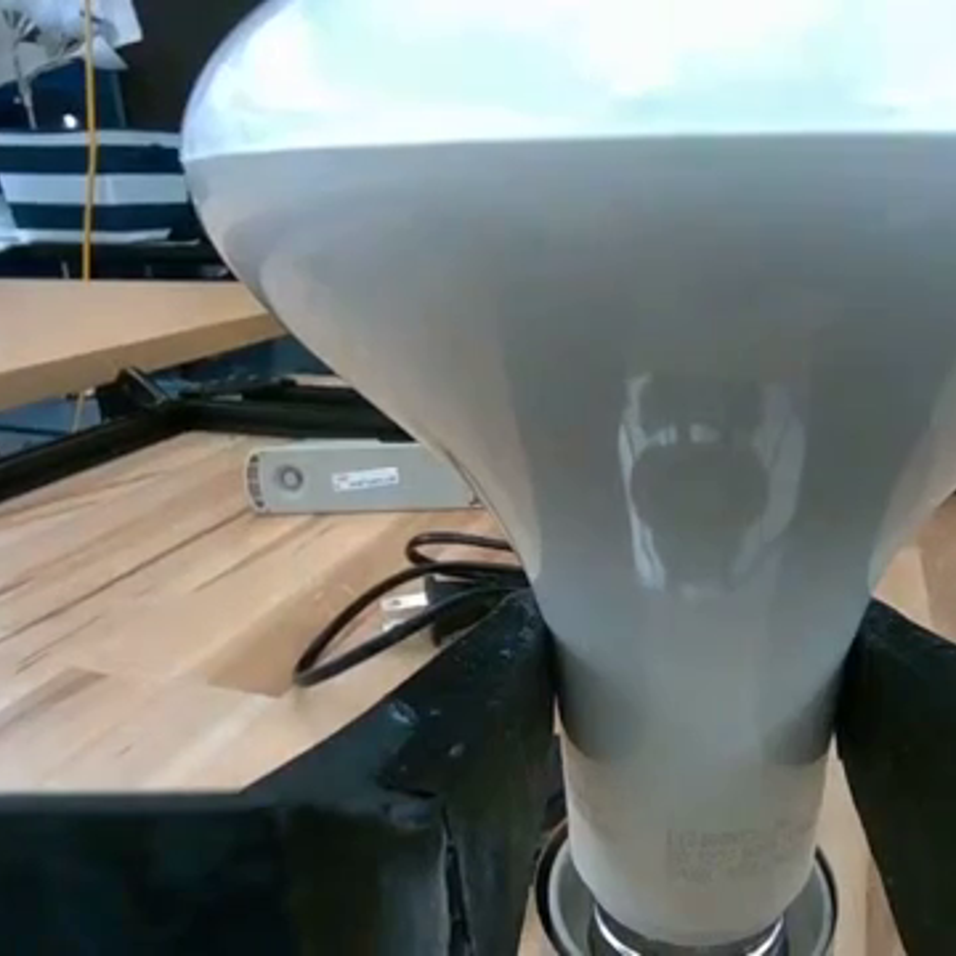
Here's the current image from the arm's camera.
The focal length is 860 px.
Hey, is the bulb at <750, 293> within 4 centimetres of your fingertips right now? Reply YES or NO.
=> NO
